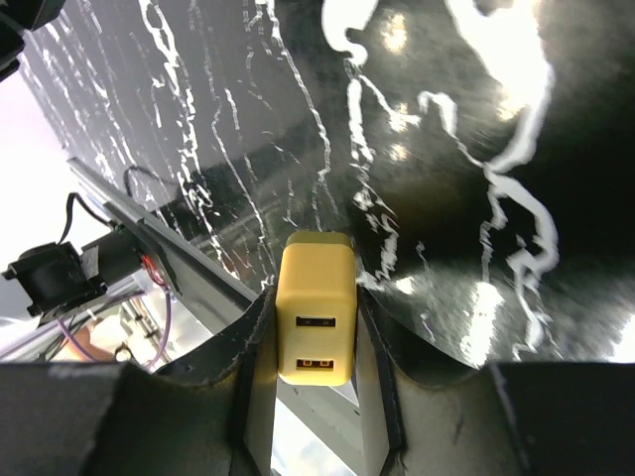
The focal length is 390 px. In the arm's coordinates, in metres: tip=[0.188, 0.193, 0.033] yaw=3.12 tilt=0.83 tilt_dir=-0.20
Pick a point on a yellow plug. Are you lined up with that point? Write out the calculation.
Yellow plug: pixel (316, 299)
Spot straight below the gripper: (363, 259)
Gap right in the picture ≈ 0.016 m, ignoring height (the point only appears left of the landing spot because of the viewpoint)
Gap up in the picture ≈ 0.021 m, ignoring height (the point only appears below the landing spot because of the viewpoint)
Picture right, in the arm's axes = (cos(yaw), sin(yaw)) = (cos(3.12), sin(3.12)) = (-1.000, 0.022)
Picture up, in the arm's axes = (-sin(yaw), cos(yaw)) = (-0.022, -1.000)
Move = gap right × picture right + gap up × picture up = 0.016 × (-1.000, 0.022) + 0.021 × (-0.022, -1.000) = (-0.016, -0.021) m
Goal = tip + move = (0.188, 0.193) + (-0.016, -0.021) = (0.172, 0.172) m
Distance to move = √((-0.016)² + (-0.021)²) = 0.026 m
Lined up (within 0.02 m)? 0.026 ≥ 0.02, so no
